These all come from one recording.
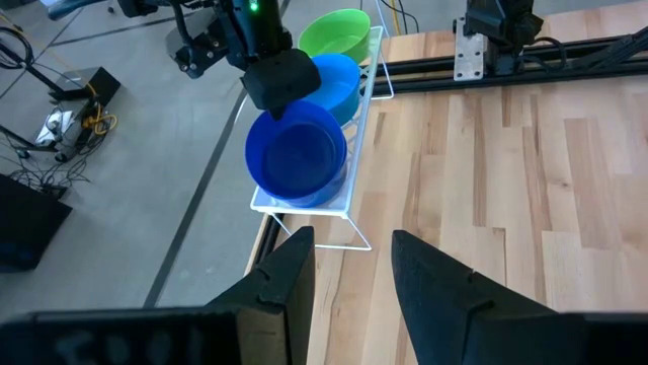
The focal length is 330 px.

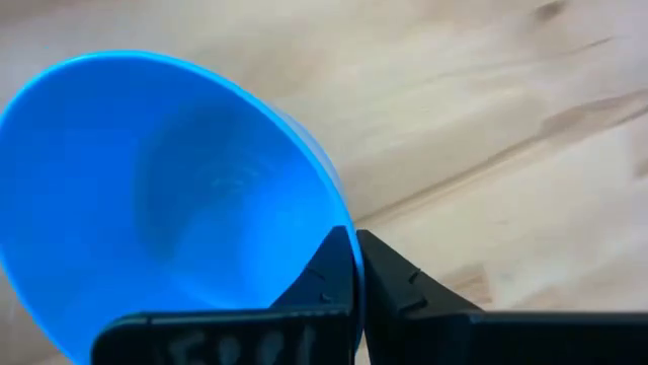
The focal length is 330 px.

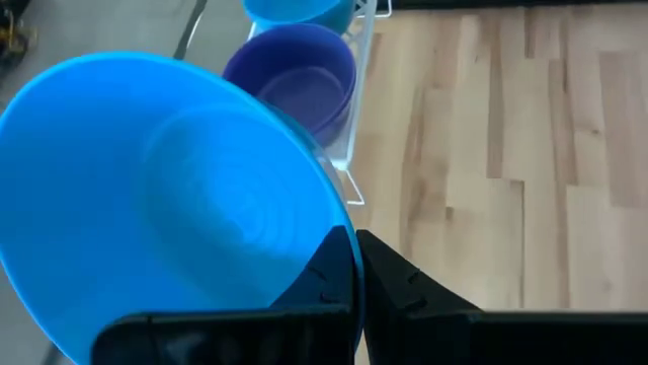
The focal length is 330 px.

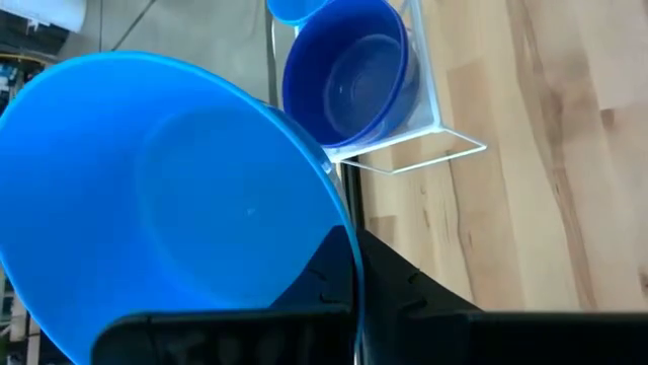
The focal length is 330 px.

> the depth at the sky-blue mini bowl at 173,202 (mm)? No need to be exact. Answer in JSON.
{"value_mm": 144}
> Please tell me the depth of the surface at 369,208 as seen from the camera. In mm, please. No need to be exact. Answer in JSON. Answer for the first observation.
{"value_mm": 551}
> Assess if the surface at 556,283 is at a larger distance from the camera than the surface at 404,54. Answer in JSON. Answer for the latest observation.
{"value": true}
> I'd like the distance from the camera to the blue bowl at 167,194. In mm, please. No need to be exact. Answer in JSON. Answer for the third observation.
{"value_mm": 143}
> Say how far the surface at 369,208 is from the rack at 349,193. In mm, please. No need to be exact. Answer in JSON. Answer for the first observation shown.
{"value_mm": 166}
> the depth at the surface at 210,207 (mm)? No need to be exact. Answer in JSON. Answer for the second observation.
{"value_mm": 144}
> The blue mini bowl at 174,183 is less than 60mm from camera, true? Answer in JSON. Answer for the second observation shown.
{"value": false}
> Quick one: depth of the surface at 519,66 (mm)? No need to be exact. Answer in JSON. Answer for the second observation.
{"value_mm": 187}
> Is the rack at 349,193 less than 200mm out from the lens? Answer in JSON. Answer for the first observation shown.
{"value": false}
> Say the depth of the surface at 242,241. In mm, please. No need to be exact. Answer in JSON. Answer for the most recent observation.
{"value_mm": 145}
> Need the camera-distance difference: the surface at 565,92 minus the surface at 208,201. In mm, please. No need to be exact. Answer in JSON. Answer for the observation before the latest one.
{"value_mm": 277}
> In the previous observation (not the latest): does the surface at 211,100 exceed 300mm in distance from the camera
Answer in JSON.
{"value": false}
